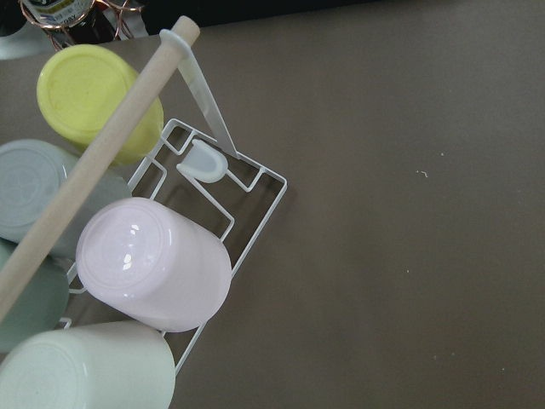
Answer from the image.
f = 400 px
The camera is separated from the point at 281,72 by 40.1 cm.
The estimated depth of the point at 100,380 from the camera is 19.6 cm.
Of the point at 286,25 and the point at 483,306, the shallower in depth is the point at 483,306.
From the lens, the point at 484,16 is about 40.3 cm away.
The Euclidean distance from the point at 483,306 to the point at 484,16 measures 28.9 cm.
